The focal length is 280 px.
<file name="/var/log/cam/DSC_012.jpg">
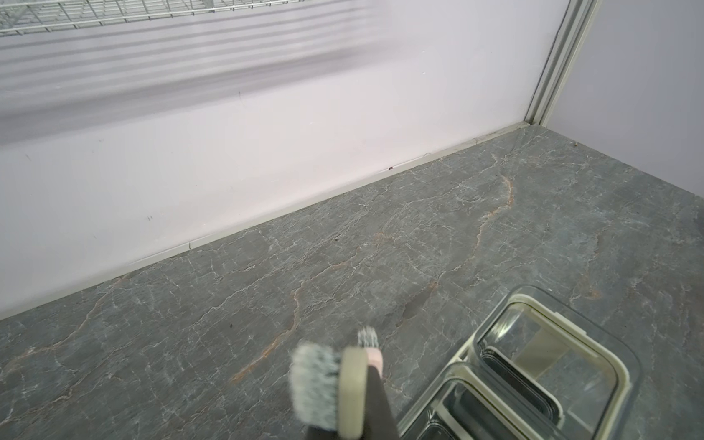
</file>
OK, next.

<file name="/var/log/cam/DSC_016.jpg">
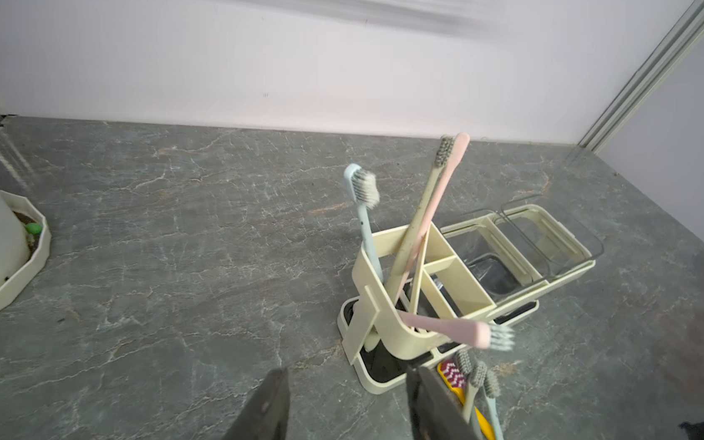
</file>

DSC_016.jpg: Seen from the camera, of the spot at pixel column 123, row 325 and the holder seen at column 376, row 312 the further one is the spot at pixel column 123, row 325.
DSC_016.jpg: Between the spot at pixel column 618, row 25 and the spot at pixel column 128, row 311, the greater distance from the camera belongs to the spot at pixel column 618, row 25.
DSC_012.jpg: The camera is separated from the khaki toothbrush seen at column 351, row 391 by seven centimetres.
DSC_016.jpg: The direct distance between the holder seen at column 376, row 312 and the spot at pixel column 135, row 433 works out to nineteen centimetres.
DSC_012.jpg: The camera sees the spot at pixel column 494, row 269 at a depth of thirty-six centimetres.
